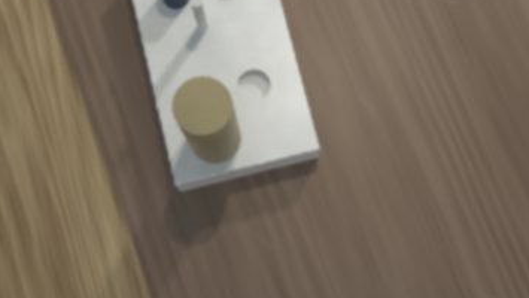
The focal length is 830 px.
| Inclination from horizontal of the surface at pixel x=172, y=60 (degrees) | 0 |
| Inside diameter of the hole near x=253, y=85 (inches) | 0.7 |
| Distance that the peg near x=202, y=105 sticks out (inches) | 2.4 |
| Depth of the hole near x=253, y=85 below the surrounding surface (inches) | 0.2 |
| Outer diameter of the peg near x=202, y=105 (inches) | 1.0 |
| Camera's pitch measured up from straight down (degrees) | 13 |
